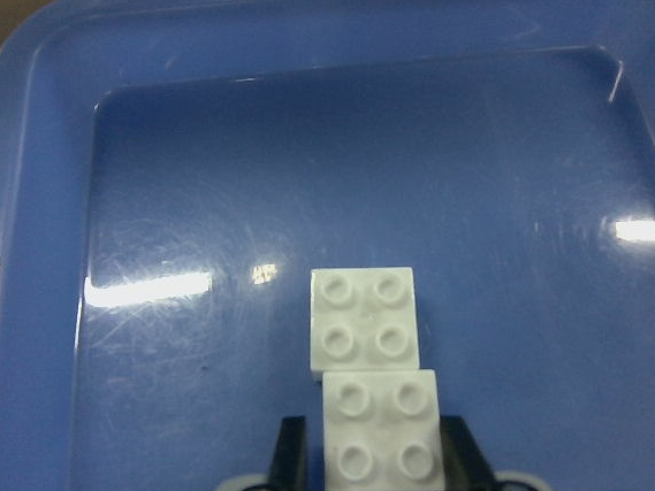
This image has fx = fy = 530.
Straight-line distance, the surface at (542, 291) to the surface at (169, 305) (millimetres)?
Approx. 127 millimetres

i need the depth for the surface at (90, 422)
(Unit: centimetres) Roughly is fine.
Approx. 17 centimetres

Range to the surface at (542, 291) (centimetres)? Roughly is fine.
Approx. 18 centimetres

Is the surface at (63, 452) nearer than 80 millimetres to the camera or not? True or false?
False

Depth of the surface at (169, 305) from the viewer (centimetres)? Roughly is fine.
Approx. 18 centimetres

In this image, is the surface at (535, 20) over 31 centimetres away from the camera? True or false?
False

